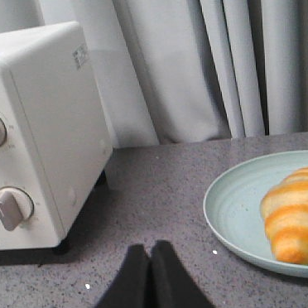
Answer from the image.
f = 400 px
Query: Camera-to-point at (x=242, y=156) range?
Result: 21.8in
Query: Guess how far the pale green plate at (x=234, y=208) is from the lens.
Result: 17.3in
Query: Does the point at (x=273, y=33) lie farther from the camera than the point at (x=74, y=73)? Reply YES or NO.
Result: YES
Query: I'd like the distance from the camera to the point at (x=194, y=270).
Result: 14.4in
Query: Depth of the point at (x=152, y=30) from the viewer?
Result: 23.8in
